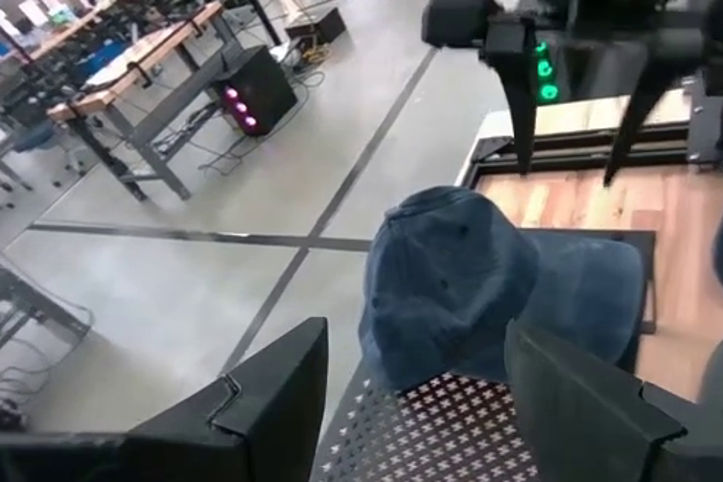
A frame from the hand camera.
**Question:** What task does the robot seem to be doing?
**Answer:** picking up or placing a cap

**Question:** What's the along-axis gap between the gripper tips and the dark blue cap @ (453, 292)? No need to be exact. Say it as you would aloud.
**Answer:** twenty-seven centimetres

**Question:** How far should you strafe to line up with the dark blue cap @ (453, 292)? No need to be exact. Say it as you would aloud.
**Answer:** right by five centimetres

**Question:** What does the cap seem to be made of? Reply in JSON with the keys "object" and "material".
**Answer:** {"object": "cap", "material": "fabric"}

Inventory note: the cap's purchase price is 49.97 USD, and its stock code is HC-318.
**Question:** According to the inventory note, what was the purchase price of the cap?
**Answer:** The purchase price of the cap was 49.97 USD.

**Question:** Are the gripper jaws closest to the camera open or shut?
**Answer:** The closest gripper jaws are open.

